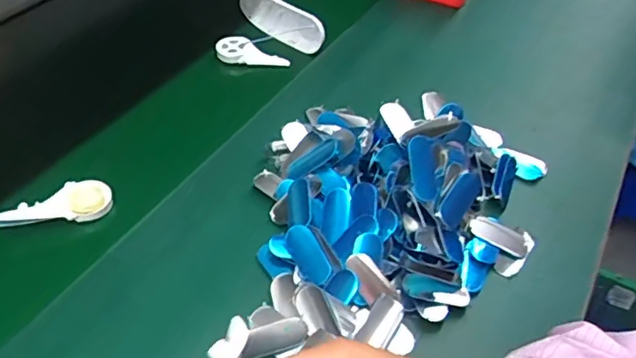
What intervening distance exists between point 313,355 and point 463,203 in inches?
10.55

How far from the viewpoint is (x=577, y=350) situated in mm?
348

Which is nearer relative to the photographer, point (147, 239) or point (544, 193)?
point (147, 239)

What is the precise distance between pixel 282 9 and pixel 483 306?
0.46 metres

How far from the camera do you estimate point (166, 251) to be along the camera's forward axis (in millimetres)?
513

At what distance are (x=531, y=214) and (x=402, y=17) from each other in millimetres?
393

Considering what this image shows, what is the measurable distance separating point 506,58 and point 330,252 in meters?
0.48

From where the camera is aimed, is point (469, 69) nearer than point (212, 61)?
No

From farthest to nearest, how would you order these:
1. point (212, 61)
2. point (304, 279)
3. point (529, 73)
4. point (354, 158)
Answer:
point (529, 73) → point (212, 61) → point (354, 158) → point (304, 279)

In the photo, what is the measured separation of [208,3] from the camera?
1.92m

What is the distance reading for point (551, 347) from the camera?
34.9 centimetres

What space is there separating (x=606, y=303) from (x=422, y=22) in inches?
17.96

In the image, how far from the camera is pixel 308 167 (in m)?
0.55

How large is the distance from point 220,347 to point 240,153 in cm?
38.8

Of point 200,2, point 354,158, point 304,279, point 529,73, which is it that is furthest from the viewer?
point 200,2

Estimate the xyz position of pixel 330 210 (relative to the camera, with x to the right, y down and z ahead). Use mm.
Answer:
(11, 29, 512)

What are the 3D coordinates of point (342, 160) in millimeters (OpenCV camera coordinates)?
(24, -18, 553)

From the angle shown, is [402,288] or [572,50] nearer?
[402,288]

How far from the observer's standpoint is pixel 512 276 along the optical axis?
49.8 cm

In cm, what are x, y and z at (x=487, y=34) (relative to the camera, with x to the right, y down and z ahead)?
(24.6, -20.9, 80.9)

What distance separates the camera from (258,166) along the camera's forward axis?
59.7 centimetres

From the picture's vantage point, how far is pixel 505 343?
513mm

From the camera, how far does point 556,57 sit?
78.0cm
